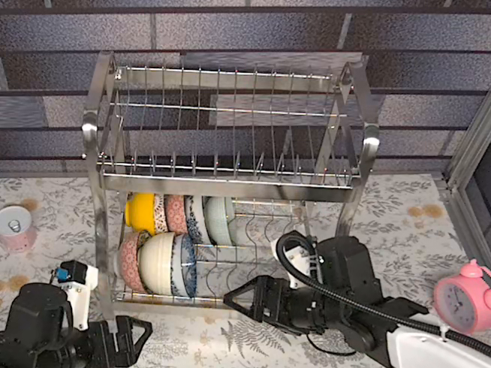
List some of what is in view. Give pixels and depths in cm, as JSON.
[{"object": "pink patterned floral bowl", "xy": [129, 248], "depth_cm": 94.3}, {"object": "blue white patterned bowl", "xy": [200, 214], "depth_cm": 99.9}, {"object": "yellow bowl", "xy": [140, 209], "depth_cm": 102.4}, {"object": "pink white cup", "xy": [13, 223], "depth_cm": 107.7}]
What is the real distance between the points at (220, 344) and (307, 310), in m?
0.26
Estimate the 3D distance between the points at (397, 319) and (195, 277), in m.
0.47
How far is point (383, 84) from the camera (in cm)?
110.2
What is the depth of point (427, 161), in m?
1.26
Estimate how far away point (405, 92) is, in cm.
112.2
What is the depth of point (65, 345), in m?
0.69
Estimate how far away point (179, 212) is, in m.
1.00
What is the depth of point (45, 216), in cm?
116.2
